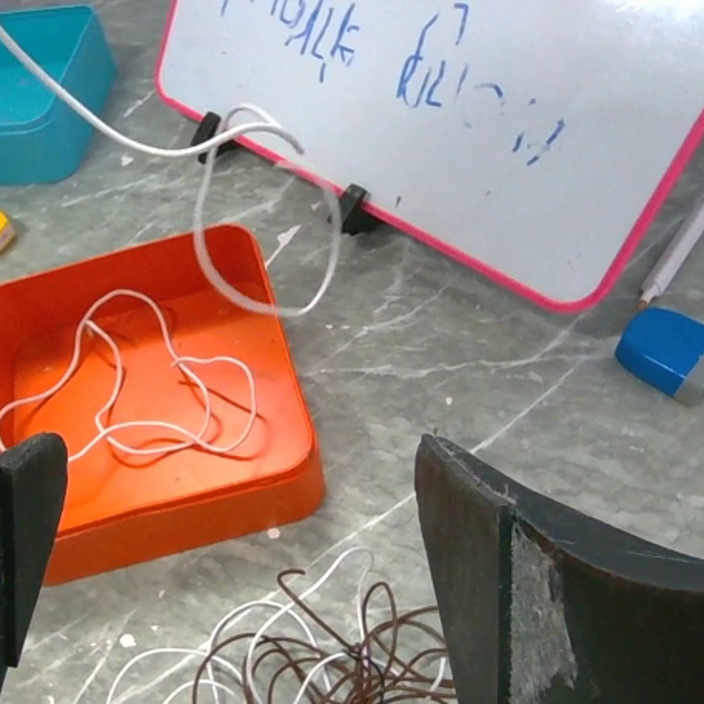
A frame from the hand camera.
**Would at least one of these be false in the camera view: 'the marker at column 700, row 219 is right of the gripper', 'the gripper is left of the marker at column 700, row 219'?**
No.

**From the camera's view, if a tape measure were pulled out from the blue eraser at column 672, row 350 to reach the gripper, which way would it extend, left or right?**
Left.

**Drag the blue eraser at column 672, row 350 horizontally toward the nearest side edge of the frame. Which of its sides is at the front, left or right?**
Right.

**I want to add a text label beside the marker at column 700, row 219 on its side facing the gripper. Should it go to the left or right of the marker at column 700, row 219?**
Left.

